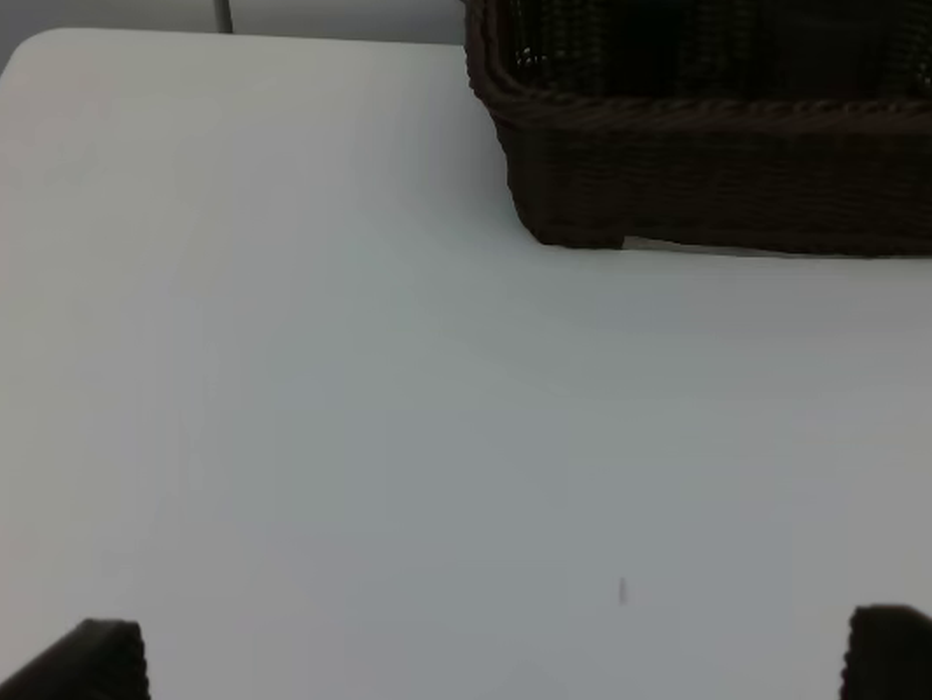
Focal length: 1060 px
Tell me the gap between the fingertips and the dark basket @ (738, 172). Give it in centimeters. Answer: Approx. 40.2 cm.
